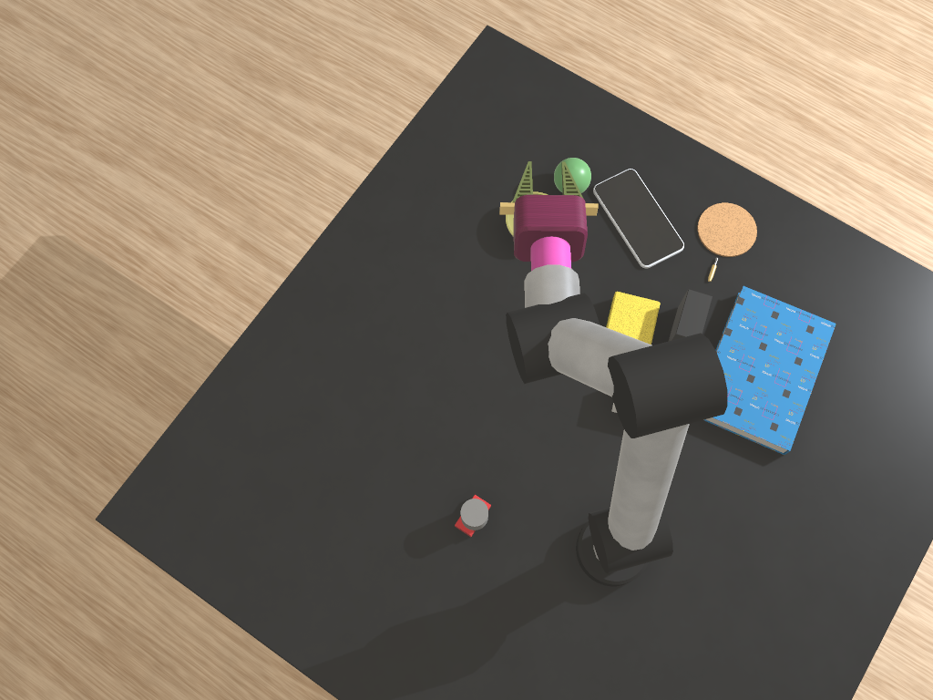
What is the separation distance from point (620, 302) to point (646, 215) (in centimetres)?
15.9

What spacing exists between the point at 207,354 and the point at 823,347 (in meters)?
1.364

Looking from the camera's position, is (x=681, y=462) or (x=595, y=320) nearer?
(x=595, y=320)

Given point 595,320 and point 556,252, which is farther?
point 556,252

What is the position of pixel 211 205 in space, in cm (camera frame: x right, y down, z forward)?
(-61.5, -34.9, 225.4)

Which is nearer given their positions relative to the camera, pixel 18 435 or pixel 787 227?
pixel 787 227

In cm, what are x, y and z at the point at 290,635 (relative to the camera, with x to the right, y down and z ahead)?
(-23.3, 37.7, 123.1)

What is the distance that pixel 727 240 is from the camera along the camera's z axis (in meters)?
1.406

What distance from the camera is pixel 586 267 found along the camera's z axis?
139.8cm

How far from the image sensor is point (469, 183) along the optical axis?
1.445 metres

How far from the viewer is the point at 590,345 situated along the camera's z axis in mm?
844

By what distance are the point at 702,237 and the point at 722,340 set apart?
0.174m

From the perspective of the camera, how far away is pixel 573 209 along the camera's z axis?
97.3 centimetres

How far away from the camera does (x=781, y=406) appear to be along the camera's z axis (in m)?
1.299

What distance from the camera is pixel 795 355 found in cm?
132.3

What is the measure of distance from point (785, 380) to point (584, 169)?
0.422 metres

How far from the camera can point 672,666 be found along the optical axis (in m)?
1.215

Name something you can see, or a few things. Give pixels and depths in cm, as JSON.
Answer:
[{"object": "box", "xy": [691, 314], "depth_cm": 129.7}, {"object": "phone", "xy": [638, 218], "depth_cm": 141.4}]
